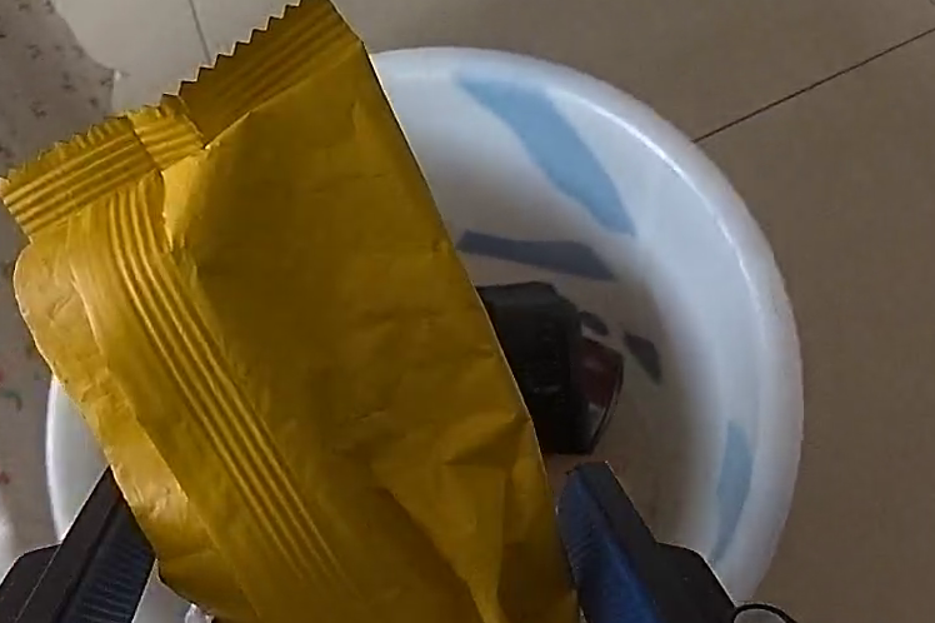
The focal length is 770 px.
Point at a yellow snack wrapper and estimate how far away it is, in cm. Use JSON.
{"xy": [305, 402], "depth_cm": 9.1}
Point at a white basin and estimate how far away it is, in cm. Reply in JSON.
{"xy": [755, 277], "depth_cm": 15.7}
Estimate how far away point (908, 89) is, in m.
0.473
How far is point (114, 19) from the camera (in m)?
0.725
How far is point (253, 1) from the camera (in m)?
0.675
